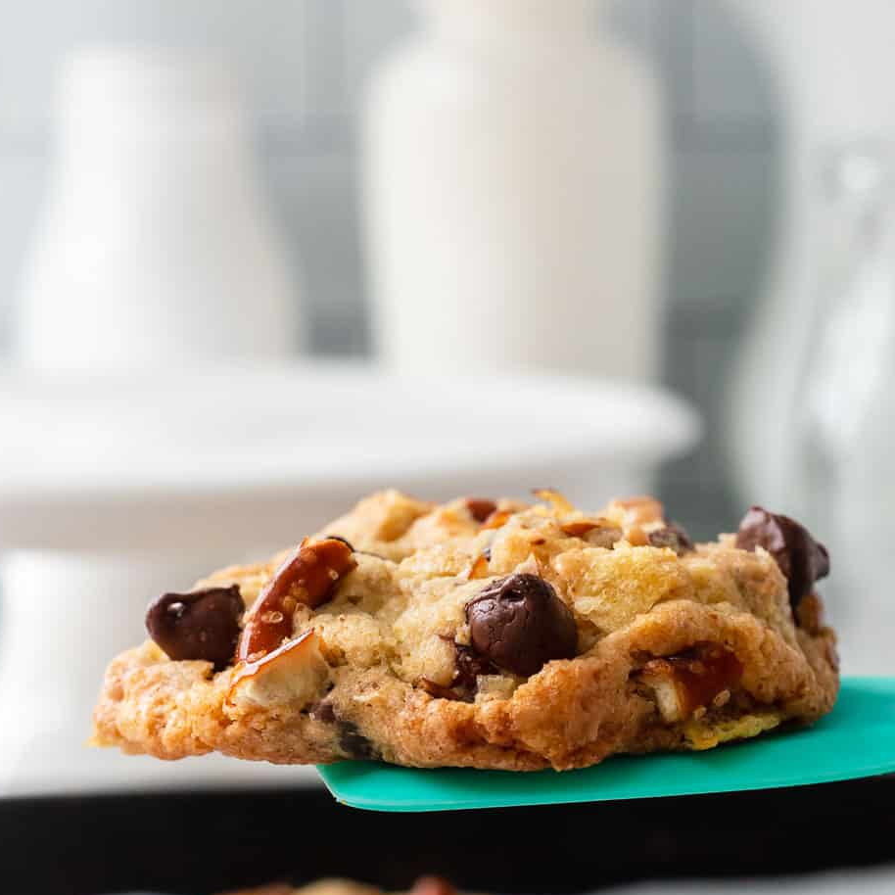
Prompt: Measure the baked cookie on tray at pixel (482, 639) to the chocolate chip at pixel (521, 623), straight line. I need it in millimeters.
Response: 5

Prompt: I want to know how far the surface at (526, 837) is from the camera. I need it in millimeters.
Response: 491

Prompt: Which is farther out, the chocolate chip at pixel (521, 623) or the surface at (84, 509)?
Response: surface at (84, 509)

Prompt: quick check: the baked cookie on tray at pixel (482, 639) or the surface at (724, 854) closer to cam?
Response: baked cookie on tray at pixel (482, 639)

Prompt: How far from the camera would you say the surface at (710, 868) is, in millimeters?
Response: 492

